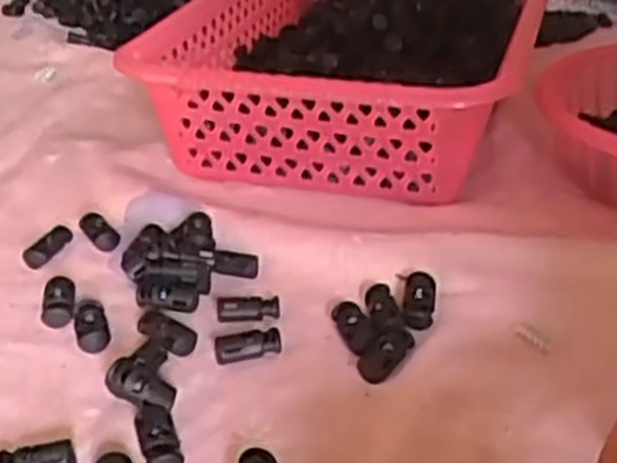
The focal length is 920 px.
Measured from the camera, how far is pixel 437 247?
42.6 cm

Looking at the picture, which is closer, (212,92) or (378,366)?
(378,366)

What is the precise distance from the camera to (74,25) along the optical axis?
30.06 inches

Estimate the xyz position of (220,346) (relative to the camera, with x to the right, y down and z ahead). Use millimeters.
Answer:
(-36, 47, 382)

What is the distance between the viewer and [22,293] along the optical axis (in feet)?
1.416

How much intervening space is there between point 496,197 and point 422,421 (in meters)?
0.186

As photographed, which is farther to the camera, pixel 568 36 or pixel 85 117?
pixel 568 36

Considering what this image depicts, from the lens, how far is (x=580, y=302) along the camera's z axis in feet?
1.313

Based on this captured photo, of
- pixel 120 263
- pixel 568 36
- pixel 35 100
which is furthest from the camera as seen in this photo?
pixel 568 36

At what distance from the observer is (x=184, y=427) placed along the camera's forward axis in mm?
349

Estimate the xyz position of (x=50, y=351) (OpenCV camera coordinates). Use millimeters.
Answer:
(-109, 51, 393)

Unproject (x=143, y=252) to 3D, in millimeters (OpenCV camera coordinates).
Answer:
(-78, 10, 440)

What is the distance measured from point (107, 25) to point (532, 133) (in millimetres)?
373

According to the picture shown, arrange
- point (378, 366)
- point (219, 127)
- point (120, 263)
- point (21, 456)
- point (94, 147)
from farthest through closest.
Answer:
point (94, 147) → point (219, 127) → point (120, 263) → point (378, 366) → point (21, 456)

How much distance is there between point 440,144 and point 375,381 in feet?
0.455

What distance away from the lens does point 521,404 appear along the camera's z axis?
353 millimetres

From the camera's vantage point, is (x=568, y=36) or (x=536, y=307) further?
(x=568, y=36)

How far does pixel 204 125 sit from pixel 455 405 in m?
0.218

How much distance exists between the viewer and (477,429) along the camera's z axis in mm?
341

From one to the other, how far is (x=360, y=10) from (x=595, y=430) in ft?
1.117

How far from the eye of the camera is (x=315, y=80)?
436 millimetres

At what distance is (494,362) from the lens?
373 mm

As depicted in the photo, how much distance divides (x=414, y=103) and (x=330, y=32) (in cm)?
15.7
